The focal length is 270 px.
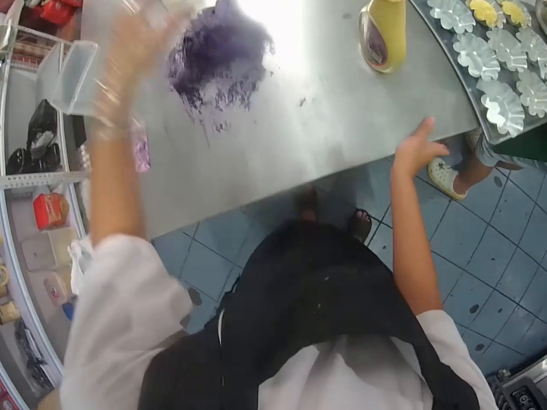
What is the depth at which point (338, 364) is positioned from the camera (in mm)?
180

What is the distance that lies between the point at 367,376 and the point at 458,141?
1.388 meters

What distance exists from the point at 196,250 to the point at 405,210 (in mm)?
1359

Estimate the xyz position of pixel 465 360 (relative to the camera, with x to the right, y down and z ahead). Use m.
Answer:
(0.216, 0.174, 0.203)

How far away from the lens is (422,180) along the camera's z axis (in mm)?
1195

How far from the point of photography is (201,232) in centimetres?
150.8

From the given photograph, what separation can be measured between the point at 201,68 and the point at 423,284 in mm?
555

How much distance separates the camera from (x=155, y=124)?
21.01 inches

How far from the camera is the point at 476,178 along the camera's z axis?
3.234 feet

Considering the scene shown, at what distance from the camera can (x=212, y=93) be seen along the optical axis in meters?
0.491

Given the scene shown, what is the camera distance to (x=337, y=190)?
4.213ft

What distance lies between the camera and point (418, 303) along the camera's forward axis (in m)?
0.324

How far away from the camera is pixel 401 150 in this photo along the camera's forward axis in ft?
1.354

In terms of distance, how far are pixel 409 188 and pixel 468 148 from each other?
1.063 metres

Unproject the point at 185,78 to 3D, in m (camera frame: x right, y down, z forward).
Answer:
(-0.186, -0.269, 0.496)

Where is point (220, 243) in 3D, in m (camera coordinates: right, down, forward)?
(-0.302, 0.218, 1.480)
